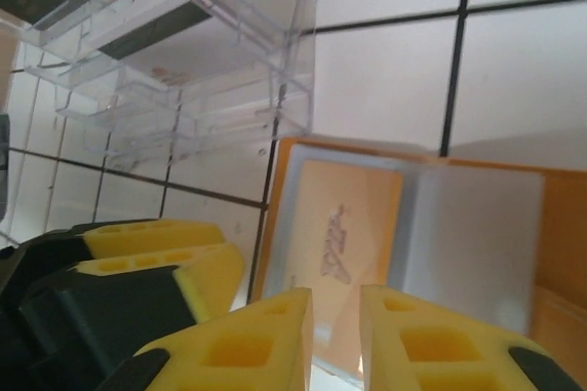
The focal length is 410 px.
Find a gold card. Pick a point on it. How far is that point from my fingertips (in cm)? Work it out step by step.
Where the fingertips would meet: at (337, 307), depth ≈ 9.3 cm
Gold card: at (347, 204), depth ≈ 18.1 cm
Ahead = object depth - fingertip depth = 18.1 - 9.3 = 8.8 cm
Right of the fingertips ≈ 0.7 cm
Down from the fingertips ≈ -1.4 cm
Distance = √(ahead² + right² + down²) = √(8.8² + 0.7² + (-1.4)²) = 8.9 cm
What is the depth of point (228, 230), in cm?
24.3
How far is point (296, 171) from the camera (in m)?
0.205
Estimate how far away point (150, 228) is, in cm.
19.4
